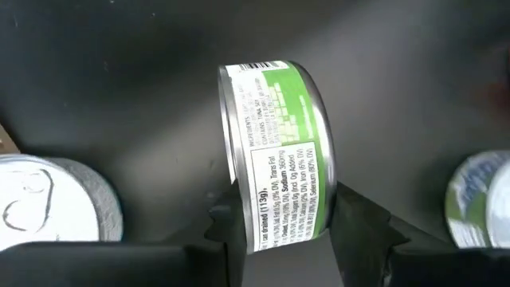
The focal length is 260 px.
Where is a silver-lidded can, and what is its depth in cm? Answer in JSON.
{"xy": [279, 139], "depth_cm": 8.6}
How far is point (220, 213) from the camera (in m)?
0.07
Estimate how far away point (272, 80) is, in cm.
9.2
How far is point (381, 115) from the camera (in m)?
0.18
